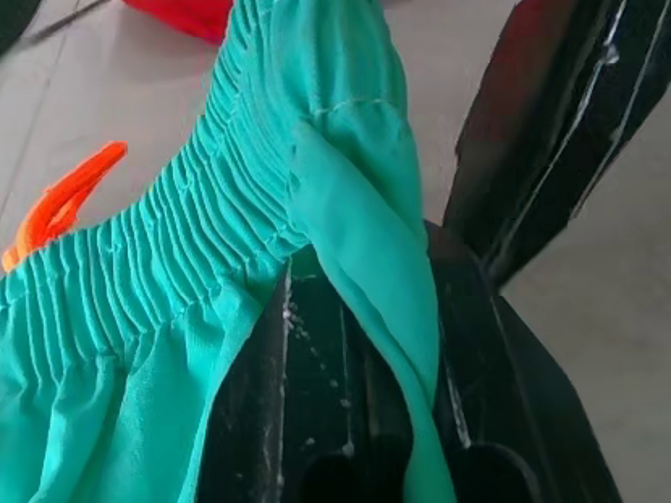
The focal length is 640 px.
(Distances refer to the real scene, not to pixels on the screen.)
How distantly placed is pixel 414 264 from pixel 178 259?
0.060 meters

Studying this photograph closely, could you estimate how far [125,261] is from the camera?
0.393 ft

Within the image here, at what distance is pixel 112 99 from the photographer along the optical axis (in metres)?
0.255

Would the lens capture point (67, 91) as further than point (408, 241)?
Yes

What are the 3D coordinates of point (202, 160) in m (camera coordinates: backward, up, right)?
(-0.118, 0.017, -0.025)

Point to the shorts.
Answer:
(278,220)

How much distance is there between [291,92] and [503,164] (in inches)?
1.36

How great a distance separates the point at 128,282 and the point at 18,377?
0.027 metres

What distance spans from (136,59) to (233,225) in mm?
197

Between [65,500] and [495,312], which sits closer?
[495,312]

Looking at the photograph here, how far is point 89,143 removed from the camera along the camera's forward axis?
0.235 m

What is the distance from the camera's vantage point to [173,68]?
0.857 feet

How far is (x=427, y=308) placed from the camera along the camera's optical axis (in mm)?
64

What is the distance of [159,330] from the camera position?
0.368ft

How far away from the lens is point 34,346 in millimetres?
119

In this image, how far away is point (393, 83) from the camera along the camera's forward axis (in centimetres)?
9.4

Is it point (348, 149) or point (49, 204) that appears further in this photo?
point (49, 204)

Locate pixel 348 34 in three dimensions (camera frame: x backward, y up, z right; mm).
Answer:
(-95, 33, 2)
